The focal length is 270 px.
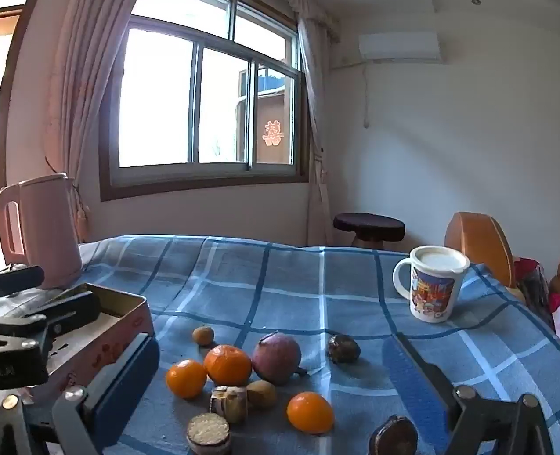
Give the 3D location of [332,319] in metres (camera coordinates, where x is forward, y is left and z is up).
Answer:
(0.360, -0.075, -0.128)

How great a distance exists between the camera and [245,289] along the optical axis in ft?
1.42

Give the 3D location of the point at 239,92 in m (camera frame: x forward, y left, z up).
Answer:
(1.854, 0.297, 1.038)

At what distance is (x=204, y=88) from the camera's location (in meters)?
1.60

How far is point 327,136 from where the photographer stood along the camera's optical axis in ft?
8.85

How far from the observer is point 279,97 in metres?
2.27

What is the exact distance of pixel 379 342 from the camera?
1.004 feet

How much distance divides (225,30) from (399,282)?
2044 millimetres

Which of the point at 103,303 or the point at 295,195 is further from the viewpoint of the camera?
the point at 295,195

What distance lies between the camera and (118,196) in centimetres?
116.8

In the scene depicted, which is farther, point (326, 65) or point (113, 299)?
point (326, 65)

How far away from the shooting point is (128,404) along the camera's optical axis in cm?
6.9

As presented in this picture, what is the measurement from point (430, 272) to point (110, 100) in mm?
1426

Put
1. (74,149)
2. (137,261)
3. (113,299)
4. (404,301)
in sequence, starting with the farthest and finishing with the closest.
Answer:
(74,149)
(137,261)
(404,301)
(113,299)

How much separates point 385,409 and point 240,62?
2.20 meters

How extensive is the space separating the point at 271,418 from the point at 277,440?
25 millimetres

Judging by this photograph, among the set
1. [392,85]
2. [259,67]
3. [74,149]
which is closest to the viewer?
[74,149]

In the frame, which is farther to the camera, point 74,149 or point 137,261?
point 74,149

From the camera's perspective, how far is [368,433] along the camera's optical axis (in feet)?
0.56

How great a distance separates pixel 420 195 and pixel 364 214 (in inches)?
22.39

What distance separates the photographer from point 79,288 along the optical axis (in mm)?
324

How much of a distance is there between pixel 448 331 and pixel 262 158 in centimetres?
208.3

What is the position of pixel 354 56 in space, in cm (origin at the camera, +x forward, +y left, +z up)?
(230.1, -77.1, 178.3)
